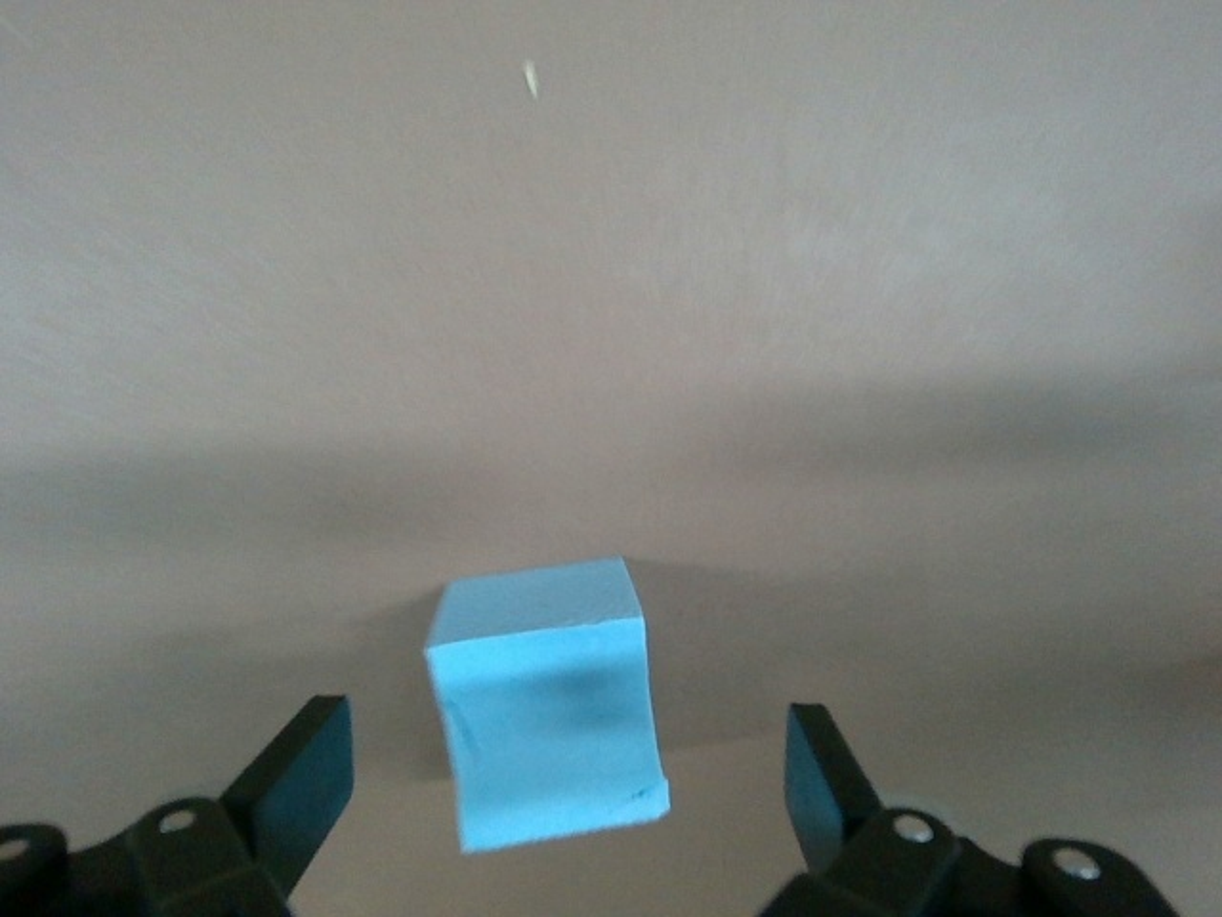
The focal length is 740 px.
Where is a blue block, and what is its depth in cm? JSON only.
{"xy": [547, 705], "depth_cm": 19.2}
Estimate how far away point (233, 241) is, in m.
0.229
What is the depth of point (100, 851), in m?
0.105
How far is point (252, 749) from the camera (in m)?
0.249
